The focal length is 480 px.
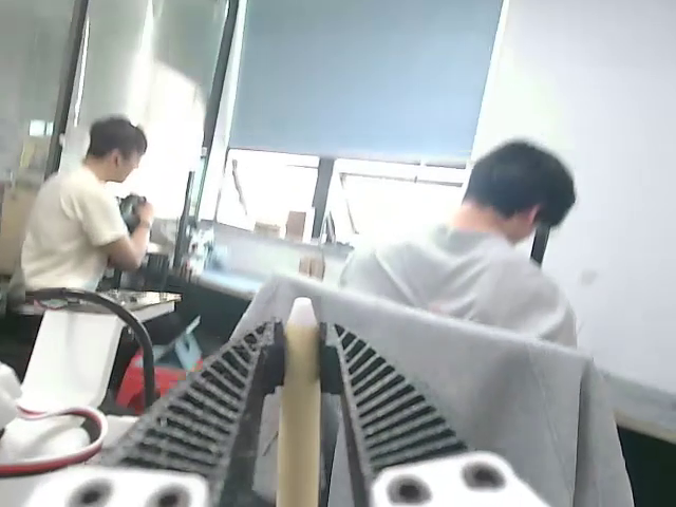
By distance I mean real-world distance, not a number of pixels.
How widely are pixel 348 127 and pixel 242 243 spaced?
2.832ft

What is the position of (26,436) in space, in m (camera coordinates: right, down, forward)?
(-0.327, 0.202, 0.514)

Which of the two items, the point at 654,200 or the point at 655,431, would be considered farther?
the point at 654,200

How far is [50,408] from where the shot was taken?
587 mm

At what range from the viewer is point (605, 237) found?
1.715 metres

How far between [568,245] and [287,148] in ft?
4.736

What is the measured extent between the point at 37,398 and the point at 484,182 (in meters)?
0.738

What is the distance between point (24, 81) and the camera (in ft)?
6.805

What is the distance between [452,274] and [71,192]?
1296mm

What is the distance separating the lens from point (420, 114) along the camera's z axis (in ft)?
7.025

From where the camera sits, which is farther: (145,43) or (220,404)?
(145,43)

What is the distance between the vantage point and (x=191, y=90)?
9.135 feet

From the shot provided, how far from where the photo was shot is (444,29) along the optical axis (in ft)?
6.900

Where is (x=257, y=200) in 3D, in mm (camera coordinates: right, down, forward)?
(-414, -268, 2652)

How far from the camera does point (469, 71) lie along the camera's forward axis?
2.035 meters

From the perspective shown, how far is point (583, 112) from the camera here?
1782 millimetres

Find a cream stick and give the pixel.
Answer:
[301, 423]
